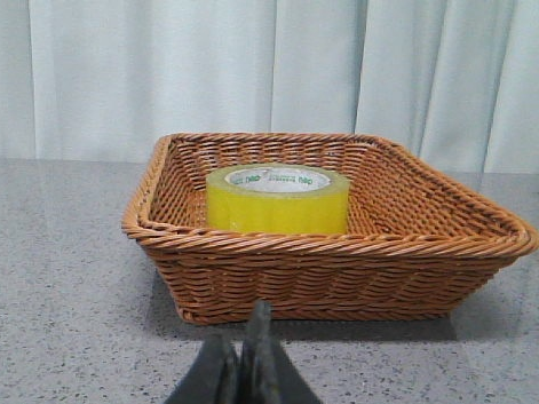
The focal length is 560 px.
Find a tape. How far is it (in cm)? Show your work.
Pixel: (250, 197)
Edges: (206, 198), (347, 198)
Span in pixels = 347 - 206 = 141 px
Actual span ~ 10.4 cm
Distance from the camera = focal length * actual span / span in pixels = 560 * 10.4 / 141 = 41.3 cm
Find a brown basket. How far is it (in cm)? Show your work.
Pixel: (425, 240)
Edges: (124, 228), (533, 228)
Span in pixels = 533 - 124 = 409 px
Actual span ~ 23.6 cm
Distance from the camera = focal length * actual span / span in pixels = 560 * 23.6 / 409 = 32.3 cm
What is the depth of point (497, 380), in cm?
30.0
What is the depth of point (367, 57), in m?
0.730
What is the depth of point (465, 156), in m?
0.801
